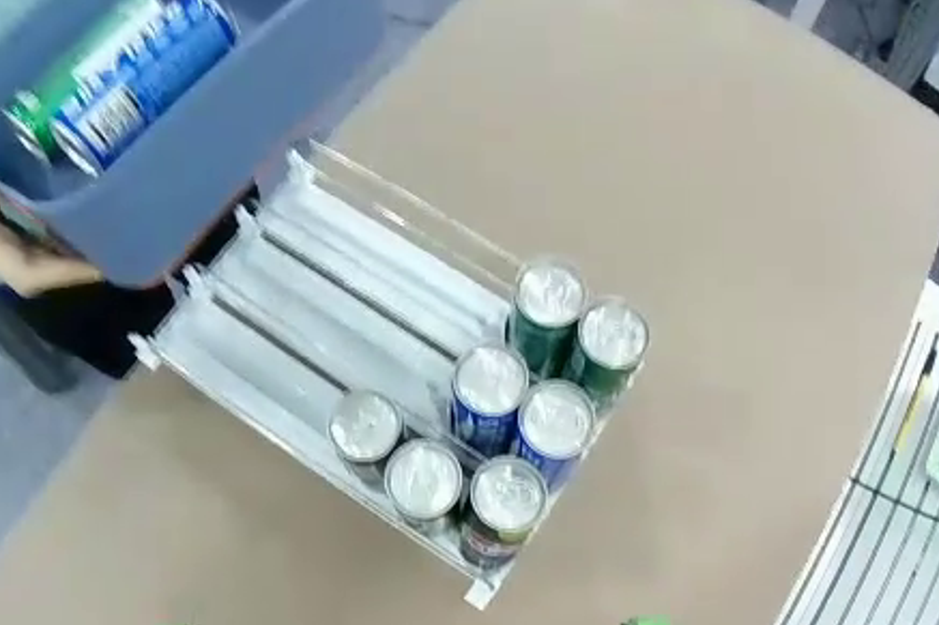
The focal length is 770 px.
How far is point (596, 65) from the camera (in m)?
0.77
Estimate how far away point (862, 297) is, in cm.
67.7
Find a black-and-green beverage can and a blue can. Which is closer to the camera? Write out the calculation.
Black-and-green beverage can: pixel (549, 295), depth ≈ 53.4 cm
Blue can: pixel (162, 63), depth ≈ 44.6 cm
Depths: 44.6 < 53.4
Answer: blue can
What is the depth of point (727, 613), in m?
0.60
